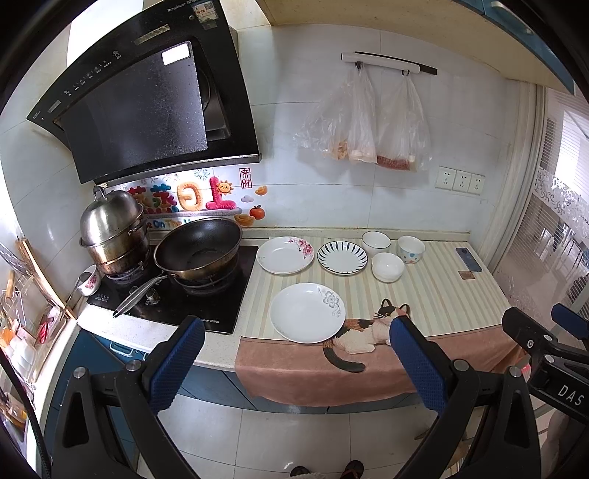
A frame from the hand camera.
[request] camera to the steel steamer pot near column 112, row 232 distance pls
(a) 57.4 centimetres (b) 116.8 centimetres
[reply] (a) 57.4 centimetres
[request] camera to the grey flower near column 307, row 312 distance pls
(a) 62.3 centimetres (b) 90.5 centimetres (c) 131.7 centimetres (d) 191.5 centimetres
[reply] (a) 62.3 centimetres
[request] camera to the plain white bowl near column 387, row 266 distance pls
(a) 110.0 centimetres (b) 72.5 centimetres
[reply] (b) 72.5 centimetres
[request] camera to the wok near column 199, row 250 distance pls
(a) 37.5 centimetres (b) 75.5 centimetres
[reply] (b) 75.5 centimetres
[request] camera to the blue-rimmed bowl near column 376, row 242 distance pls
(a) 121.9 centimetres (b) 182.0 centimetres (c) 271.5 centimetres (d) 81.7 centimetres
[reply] (d) 81.7 centimetres
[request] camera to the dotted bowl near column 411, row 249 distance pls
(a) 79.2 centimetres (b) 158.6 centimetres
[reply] (a) 79.2 centimetres
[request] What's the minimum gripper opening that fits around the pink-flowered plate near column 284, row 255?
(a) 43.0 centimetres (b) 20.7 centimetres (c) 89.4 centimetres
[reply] (b) 20.7 centimetres
